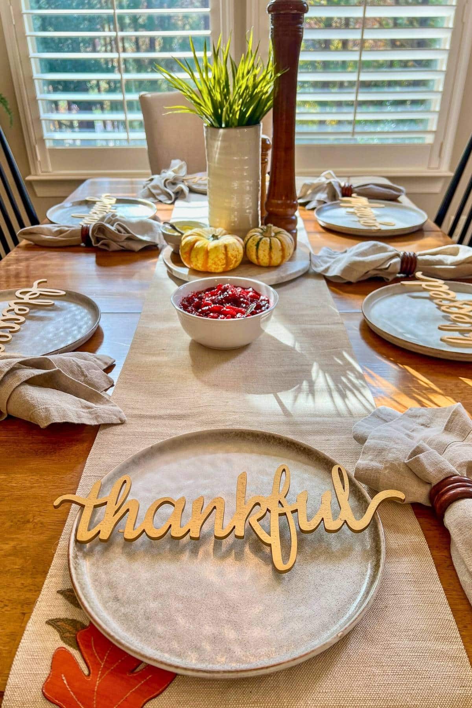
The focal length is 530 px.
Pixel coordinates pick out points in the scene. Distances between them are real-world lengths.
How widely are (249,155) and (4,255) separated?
3.14 feet

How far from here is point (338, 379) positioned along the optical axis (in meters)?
0.80

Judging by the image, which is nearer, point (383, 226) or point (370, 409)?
point (370, 409)

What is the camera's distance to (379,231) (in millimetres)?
1366

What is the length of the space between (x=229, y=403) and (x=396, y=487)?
0.85ft

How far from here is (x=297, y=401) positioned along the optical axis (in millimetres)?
746

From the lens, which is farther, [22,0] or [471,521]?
[22,0]

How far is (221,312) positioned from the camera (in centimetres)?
84

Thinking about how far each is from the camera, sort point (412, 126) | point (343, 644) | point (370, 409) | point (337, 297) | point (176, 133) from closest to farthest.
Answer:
point (343, 644) → point (370, 409) → point (337, 297) → point (176, 133) → point (412, 126)

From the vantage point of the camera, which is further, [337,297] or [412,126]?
[412,126]

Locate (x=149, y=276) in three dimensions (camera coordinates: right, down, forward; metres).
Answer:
(-0.19, -0.17, 1.17)

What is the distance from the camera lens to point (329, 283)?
3.75 feet

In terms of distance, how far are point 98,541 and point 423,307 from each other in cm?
73

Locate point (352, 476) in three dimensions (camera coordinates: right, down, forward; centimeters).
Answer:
(12, 13, 57)

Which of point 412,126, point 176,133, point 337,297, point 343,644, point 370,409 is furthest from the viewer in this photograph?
point 412,126

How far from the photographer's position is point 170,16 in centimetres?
239

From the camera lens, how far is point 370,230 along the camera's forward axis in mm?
1366

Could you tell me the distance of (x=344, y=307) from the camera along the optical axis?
1029mm

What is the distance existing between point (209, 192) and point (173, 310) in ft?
1.11

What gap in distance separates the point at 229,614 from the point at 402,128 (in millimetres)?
2638

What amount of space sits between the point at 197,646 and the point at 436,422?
38cm

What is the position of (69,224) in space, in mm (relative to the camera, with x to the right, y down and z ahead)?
(-448, -350, 1439)

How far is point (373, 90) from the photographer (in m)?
2.48
